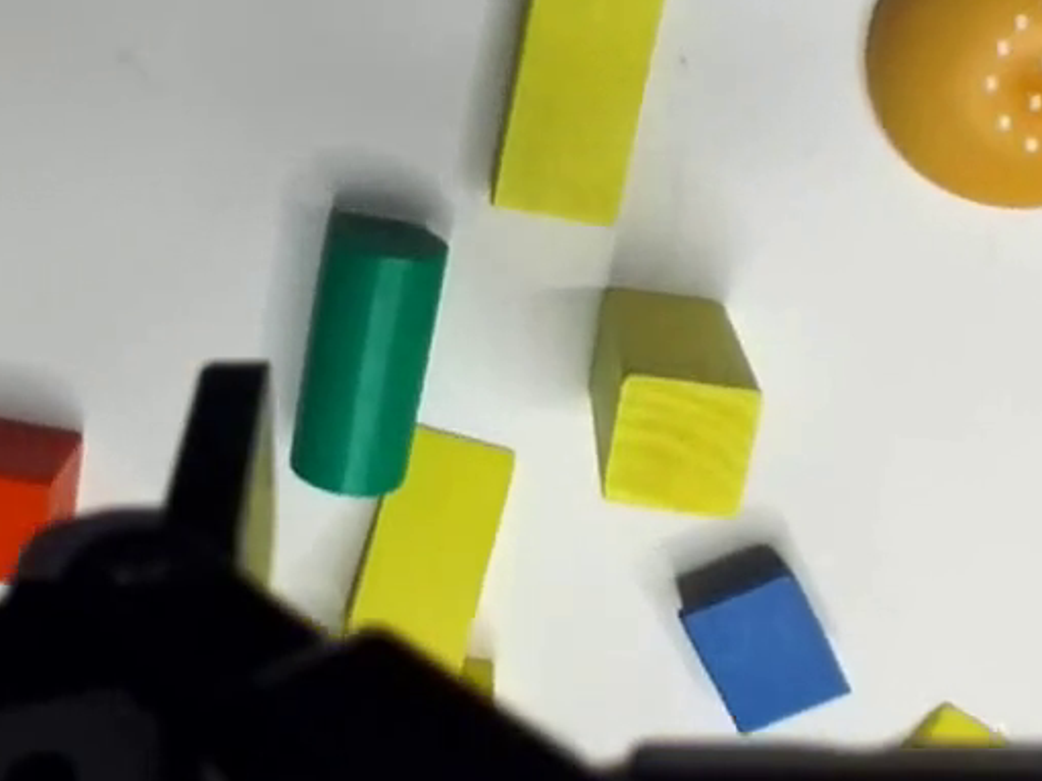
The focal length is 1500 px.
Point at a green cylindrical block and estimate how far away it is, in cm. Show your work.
Location: (382, 255)
Endpoints: (341, 494), (391, 221)
Size in pixels = sqrt((391 - 341)**2 + (494 - 221)**2) = 278 px
True size ~ 6.3 cm
Distance from the camera = focal length * true size / size in pixels = 1500 * 6.3 / 278 = 34.0 cm
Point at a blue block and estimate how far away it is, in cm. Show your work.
Location: (771, 663)
Endpoints: (733, 589), (794, 712)
Size in pixels = sqrt((794 - 733)**2 + (712 - 589)**2) = 137 px
True size ~ 3.5 cm
Distance from the camera = focal length * true size / size in pixels = 1500 * 3.5 / 137 = 38.3 cm
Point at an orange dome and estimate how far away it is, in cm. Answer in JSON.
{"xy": [1034, 35], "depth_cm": 31.9}
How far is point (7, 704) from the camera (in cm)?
11.1
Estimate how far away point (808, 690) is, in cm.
36.6
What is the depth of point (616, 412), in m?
0.304
